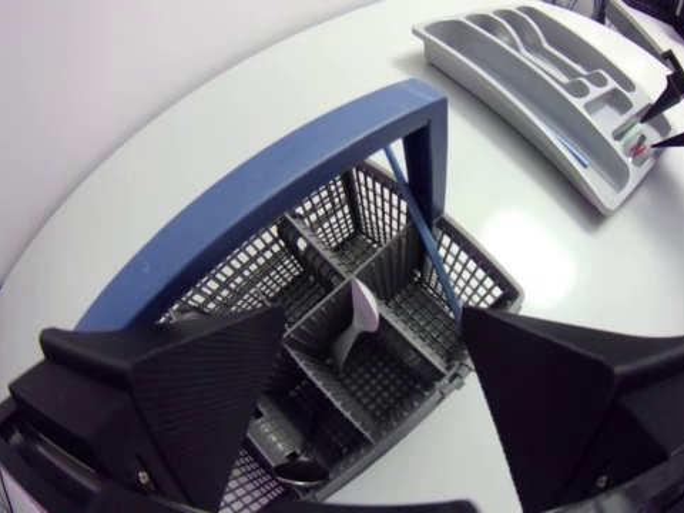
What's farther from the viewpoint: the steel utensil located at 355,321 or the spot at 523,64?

The spot at 523,64.

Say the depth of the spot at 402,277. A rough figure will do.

235 millimetres.

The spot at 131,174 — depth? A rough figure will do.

416 millimetres.

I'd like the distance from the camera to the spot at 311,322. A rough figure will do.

171 millimetres.

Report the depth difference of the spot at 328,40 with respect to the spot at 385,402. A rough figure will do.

230 millimetres.

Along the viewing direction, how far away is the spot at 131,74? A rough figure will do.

388 millimetres.

